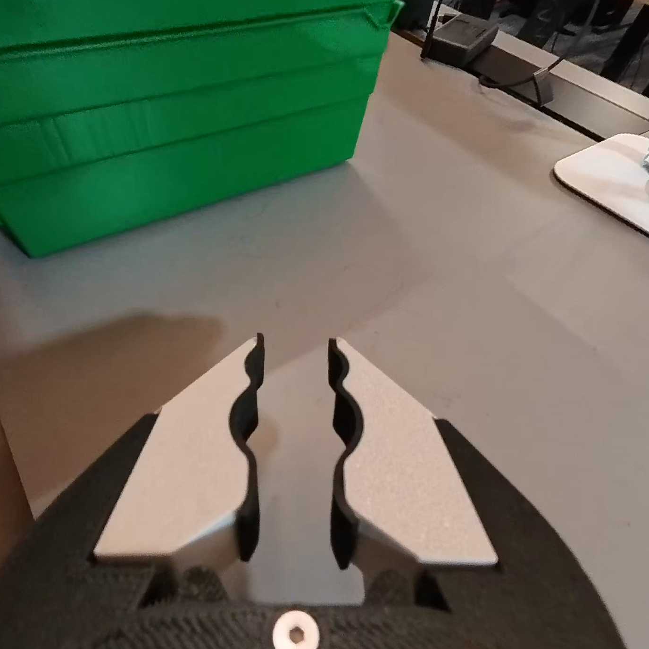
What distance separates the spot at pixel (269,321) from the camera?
Around 0.235 meters.

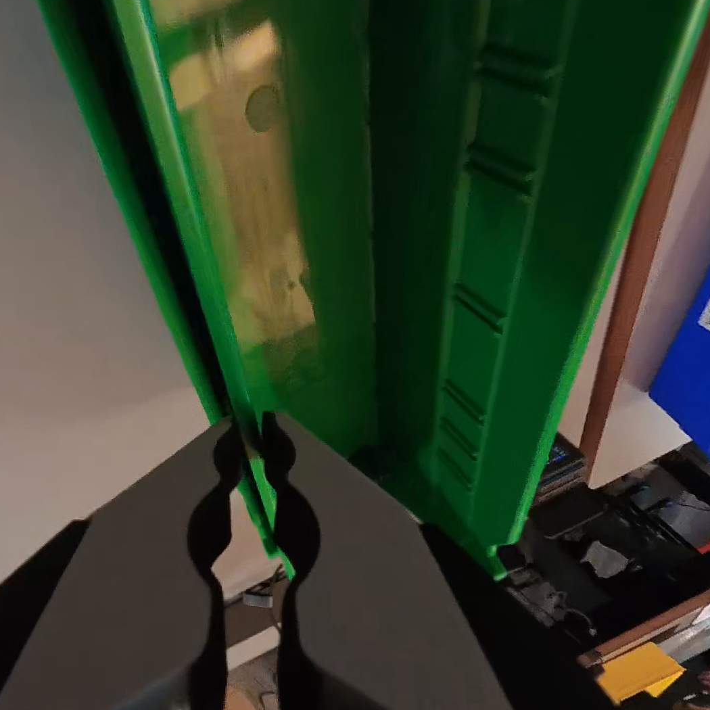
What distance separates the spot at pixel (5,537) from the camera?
Around 0.379 meters.

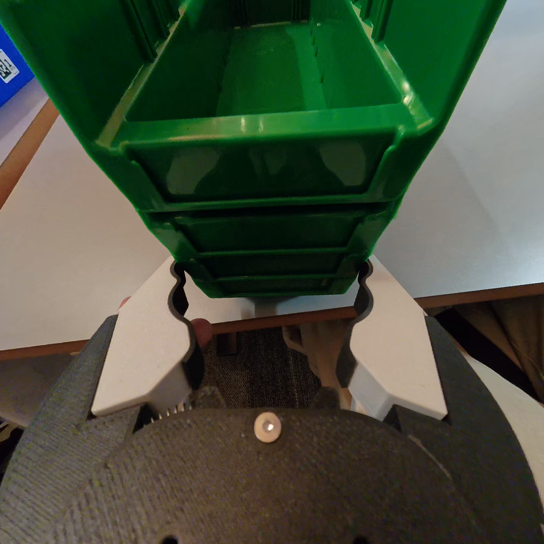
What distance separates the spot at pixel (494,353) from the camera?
Around 0.315 meters.

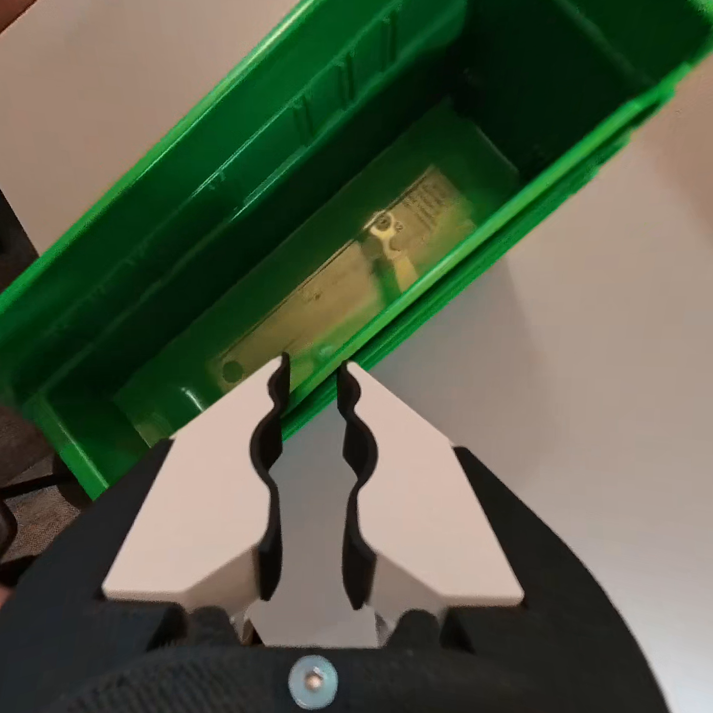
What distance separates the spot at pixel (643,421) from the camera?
Around 0.306 meters.

